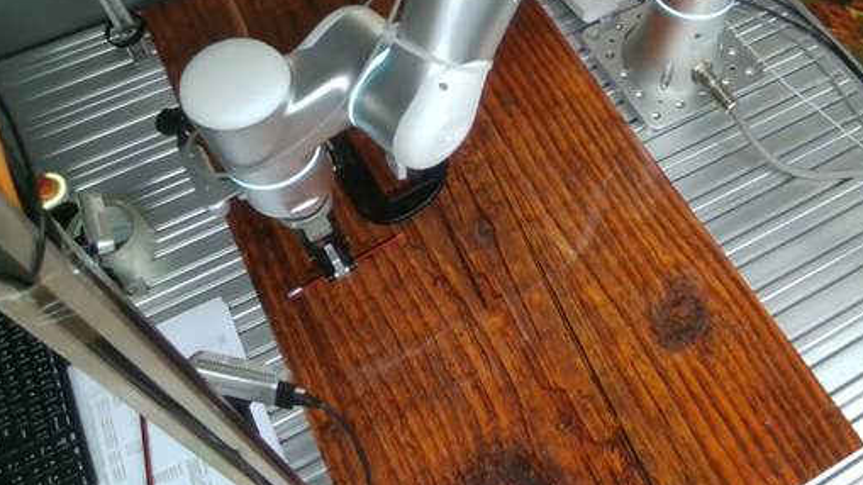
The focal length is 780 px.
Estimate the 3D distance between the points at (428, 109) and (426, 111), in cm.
0.2
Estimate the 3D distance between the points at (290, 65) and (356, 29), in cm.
7.6
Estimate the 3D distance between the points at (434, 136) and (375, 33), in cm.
11.7
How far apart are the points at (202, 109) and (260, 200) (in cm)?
16.8
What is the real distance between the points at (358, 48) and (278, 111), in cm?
9.3
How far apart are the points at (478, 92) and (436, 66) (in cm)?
5.9
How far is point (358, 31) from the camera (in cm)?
72.7
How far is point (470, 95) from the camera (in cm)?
71.1
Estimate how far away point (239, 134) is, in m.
0.681
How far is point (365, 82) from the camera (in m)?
0.712
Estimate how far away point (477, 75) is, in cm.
70.2
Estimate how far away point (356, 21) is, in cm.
73.6
